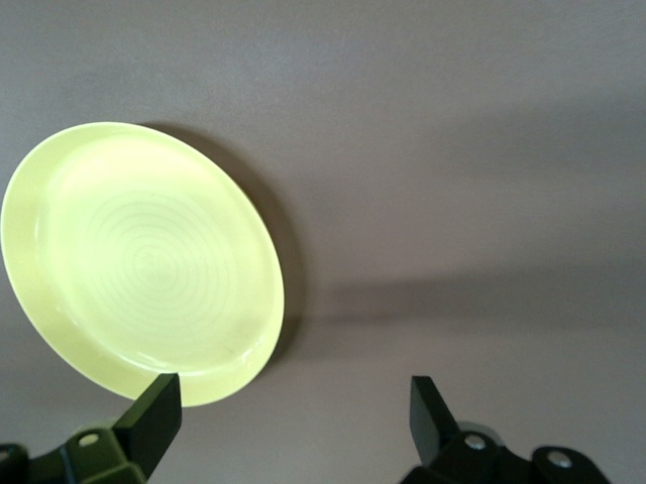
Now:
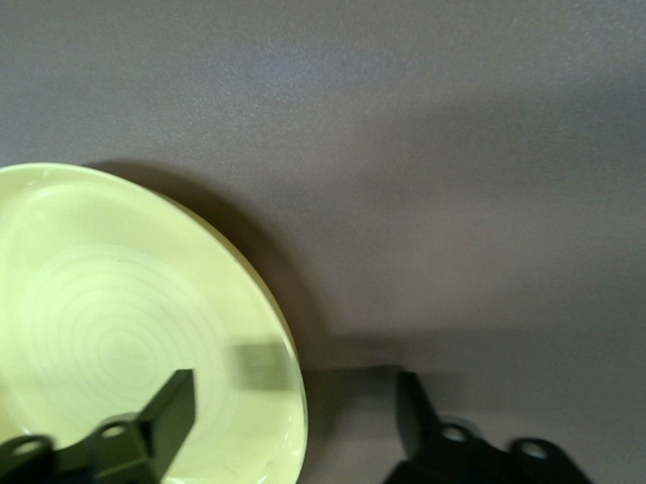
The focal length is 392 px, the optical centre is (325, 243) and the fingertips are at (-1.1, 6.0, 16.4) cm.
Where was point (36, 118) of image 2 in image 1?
[94, 92]
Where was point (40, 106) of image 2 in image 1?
[97, 83]
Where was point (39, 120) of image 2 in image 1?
[97, 93]
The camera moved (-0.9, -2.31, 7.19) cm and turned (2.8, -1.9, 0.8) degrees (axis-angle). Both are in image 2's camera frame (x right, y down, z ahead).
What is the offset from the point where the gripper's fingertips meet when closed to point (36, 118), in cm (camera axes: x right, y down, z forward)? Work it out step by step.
Match in image 1: (94, 92)
Lens distortion: small
Corrected for the turn = (94, 92) rotated by (-2.8, 1.9, -0.8) degrees = (113, 119)
Parallax in x = 113 − 36 = 77 px
Pixels from centre = 113 − 325 = -212 px
Depth = (focal length × move right − pixels from centre × move ahead) ÷ parallax = (392 × (-0.9) − (-212) × 7.19) ÷ 77 = (-352.8 − (-1524.28)) ÷ 77 = 1171.48 ÷ 77 = 15.2 cm
Right of the camera = (x − centre x) × depth ÷ focal length = (36 − 325) × 15.2 ÷ 392 = -11.2 cm
Down from the camera = (y − centre y) × depth ÷ focal length = (118 − 243) × 15.2 ÷ 392 = -4.8 cm
From the fingertips = (right, down, depth) − fingertips = (-11.2, -4.8, 15.2) − (-1.1, 6.0, 16.4) = (-10.1, -10.8, -1.2) cm
Between the fingers? no
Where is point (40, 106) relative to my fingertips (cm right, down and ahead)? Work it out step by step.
Match in image 1: (97, 83)
Lens distortion: small
Corrected for the turn = (97, 83) rotated by (-2.8, 1.9, -0.8) degrees = (116, 111)
Parallax in x = 116 − 40 = 76 px
Pixels from centre = 116 − 325 = -209 px
Depth = (focal length × move right − pixels from centre × move ahead) ÷ parallax = (392 × (-0.9) − (-209) × 7.19) ÷ 76 = (-352.8 − (-1502.71)) ÷ 76 = 1149.91 ÷ 76 = 15.1 cm
Right of the camera ≈ -11.1 cm
Down from the camera ≈ -5.4 cm
From the fingertips = (right, down, depth) − fingertips = (-11.1, -5.4, 15.1) − (-1.1, 6.0, 16.4) = (-10.0, -11.4, -1.3) cm
Between the fingers? no
